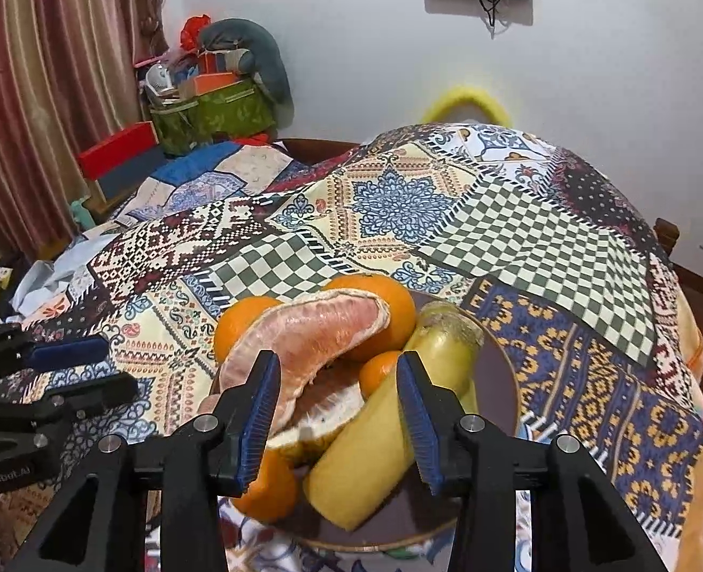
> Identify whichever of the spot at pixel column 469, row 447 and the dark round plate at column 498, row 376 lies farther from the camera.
the dark round plate at column 498, row 376
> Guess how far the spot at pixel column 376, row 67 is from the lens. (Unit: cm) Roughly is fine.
118 centimetres
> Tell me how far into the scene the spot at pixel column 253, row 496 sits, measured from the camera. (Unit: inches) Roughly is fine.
5 inches
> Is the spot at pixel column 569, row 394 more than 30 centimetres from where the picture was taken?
no
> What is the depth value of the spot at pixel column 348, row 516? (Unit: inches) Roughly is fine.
5 inches
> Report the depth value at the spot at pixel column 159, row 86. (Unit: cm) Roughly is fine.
131 centimetres
